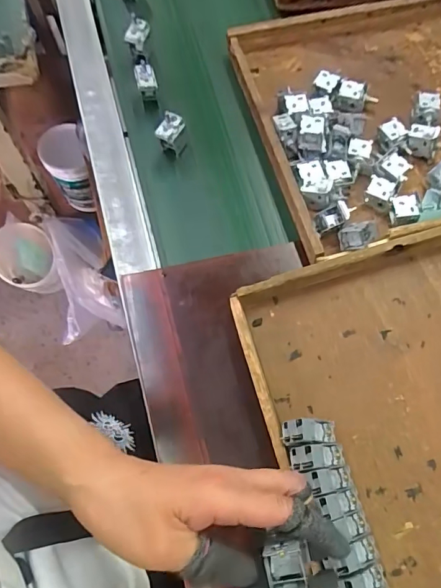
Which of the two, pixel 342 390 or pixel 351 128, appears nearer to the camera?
pixel 342 390

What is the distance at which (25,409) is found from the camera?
298mm

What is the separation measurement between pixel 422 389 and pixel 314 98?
413 mm

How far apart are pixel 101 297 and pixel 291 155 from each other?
57.0 centimetres

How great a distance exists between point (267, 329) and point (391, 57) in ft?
1.500

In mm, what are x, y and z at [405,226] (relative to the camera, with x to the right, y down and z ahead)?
(227, -77, 521)

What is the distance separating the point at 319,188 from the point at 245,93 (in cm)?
19.3

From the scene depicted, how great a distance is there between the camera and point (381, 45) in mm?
679

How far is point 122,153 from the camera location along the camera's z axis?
2.107ft

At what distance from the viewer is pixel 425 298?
472 mm

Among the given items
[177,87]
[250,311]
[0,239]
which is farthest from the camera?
[0,239]

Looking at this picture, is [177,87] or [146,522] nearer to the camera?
[146,522]

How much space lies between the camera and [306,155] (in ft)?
1.961

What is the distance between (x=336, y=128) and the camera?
584mm

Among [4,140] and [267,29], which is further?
[4,140]

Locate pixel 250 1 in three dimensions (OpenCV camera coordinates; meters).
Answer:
(0.073, -0.527, 0.952)

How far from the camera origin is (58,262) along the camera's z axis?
3.096 feet

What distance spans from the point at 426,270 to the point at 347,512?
28.9 cm

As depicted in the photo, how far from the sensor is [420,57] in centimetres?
66.9

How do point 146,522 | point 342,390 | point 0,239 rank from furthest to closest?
point 0,239
point 342,390
point 146,522

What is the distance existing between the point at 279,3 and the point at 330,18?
0.083 m

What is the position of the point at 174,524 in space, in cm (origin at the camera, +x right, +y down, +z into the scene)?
(-2.6, 13.0, 22.6)

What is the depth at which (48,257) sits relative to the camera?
0.968 meters
